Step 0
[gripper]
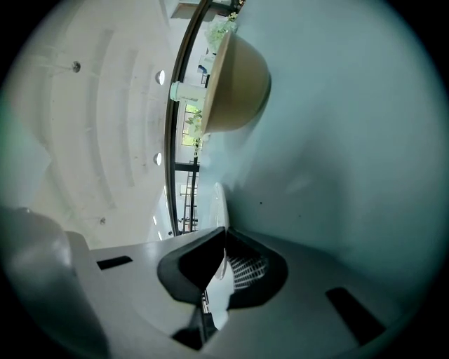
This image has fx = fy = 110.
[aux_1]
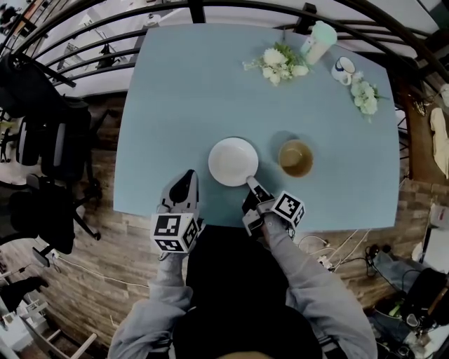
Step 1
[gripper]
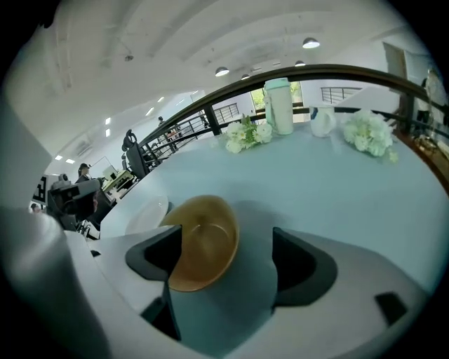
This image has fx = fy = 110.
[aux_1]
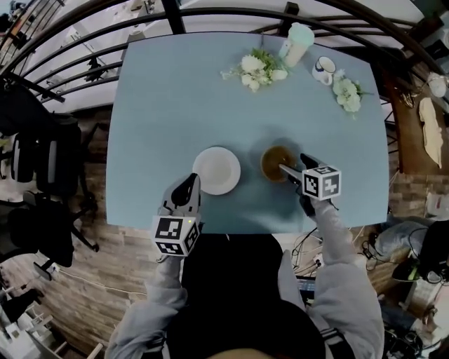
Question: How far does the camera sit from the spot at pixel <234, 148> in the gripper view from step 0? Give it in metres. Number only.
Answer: 0.15

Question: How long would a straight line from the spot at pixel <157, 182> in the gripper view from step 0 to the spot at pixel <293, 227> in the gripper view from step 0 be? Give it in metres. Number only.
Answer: 5.93

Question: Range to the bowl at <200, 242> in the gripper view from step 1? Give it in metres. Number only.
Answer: 0.11

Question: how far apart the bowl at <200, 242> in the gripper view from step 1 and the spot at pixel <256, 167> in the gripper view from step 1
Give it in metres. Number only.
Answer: 0.19

